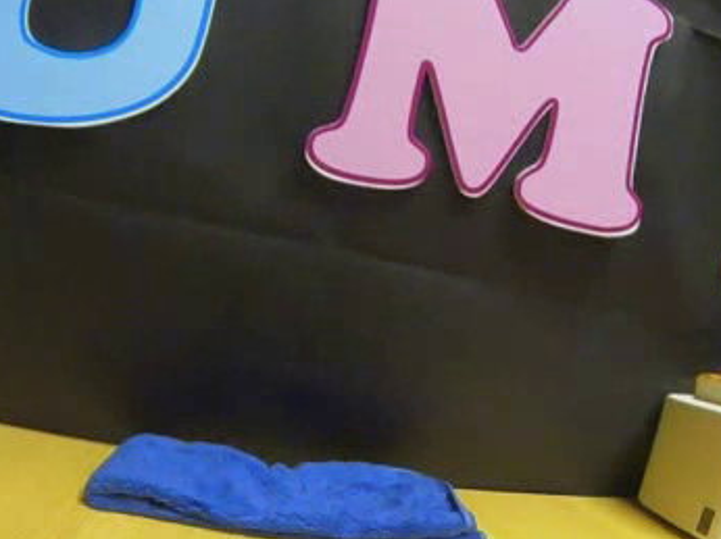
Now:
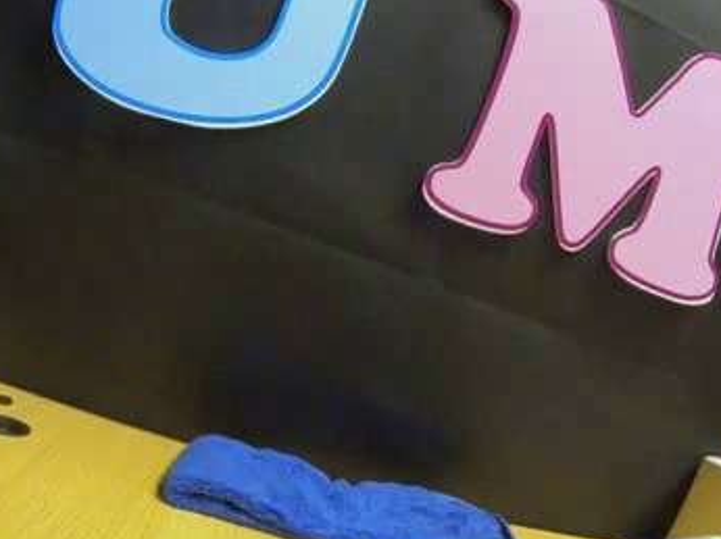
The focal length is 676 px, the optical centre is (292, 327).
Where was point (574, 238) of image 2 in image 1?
[475, 183]
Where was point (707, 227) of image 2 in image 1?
[619, 154]
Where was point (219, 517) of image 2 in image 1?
[142, 514]
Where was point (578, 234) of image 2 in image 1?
[478, 178]
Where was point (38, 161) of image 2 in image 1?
out of view
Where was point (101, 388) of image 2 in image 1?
[27, 402]
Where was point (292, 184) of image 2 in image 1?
[176, 171]
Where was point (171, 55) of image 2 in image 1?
[36, 60]
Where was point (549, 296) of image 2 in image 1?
[460, 247]
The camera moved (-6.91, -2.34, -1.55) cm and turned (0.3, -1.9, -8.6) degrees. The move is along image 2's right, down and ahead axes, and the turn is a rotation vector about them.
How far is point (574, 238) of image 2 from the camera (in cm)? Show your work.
In image 1: (475, 183)
Lens distortion: too large to triangulate
Depth by eye ≈ 69.9 cm
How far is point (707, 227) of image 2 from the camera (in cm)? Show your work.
In image 1: (619, 154)
Lens distortion: too large to triangulate
Depth by eye ≈ 69.3 cm
